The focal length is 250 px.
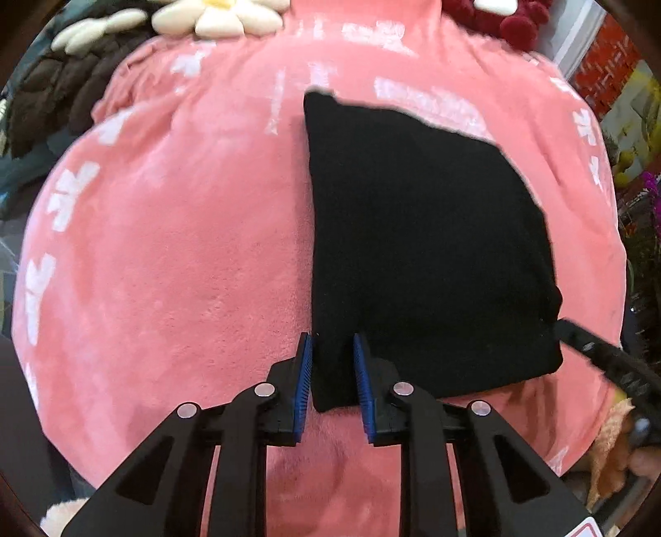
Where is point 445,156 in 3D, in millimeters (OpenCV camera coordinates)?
(104, -112, 199)

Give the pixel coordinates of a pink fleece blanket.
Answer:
[173,264]

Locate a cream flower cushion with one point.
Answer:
(218,16)

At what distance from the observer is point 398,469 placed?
13.2cm

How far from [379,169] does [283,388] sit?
0.16 meters

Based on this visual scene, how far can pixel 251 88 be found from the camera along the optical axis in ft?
0.86

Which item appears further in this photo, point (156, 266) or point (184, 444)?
point (156, 266)

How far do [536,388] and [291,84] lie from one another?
0.44 meters

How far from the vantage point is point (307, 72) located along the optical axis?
289mm

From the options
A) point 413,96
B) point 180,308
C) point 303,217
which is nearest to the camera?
point 180,308

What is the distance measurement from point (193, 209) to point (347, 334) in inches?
6.04

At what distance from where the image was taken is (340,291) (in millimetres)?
146

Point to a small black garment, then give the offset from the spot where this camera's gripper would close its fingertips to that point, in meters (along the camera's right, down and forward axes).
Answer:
(421, 247), offset (0.060, -0.055, 0.033)

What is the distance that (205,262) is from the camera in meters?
0.16

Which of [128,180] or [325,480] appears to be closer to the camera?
[325,480]

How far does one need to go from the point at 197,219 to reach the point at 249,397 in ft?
0.50

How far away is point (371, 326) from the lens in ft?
0.48

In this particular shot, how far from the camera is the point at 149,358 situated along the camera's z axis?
0.14m

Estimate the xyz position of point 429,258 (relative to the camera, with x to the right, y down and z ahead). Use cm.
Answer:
(6.5, -1.3, 16.2)

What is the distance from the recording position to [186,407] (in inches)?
2.62
